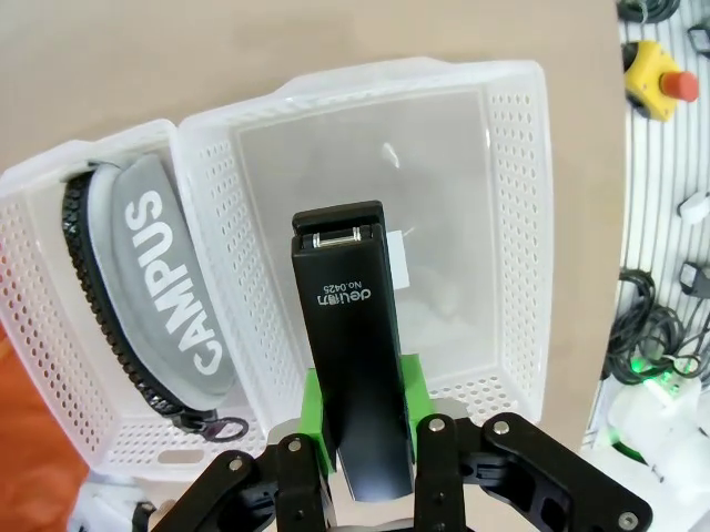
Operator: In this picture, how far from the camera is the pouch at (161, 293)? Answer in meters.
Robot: 0.269
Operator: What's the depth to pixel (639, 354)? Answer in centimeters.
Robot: 52.3
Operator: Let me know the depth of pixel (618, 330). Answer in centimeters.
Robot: 52.5
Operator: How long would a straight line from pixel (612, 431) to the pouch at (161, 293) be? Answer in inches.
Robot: 31.2
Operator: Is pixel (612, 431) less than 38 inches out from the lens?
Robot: Yes
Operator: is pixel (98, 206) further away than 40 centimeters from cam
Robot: No
